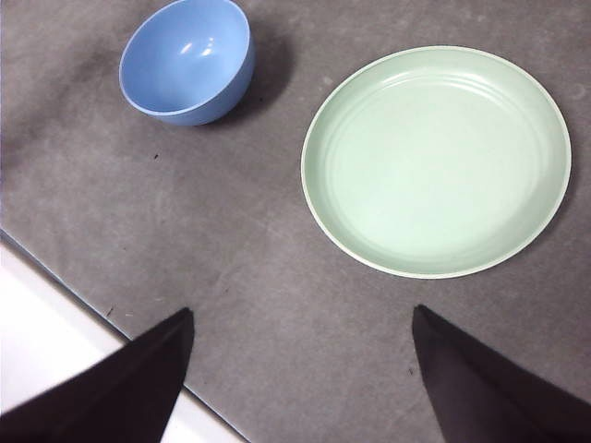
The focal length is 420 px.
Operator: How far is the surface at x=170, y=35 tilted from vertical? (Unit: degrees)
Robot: ~28°.
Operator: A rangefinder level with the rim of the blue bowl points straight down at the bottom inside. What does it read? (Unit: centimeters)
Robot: ~4.9 centimeters.
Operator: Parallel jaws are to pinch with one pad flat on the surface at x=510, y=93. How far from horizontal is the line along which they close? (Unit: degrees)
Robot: ~45°.
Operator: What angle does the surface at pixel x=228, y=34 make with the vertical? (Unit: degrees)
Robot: ~32°.
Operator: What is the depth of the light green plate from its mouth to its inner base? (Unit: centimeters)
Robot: ~2.4 centimeters.
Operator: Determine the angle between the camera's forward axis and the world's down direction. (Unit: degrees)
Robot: ~25°.
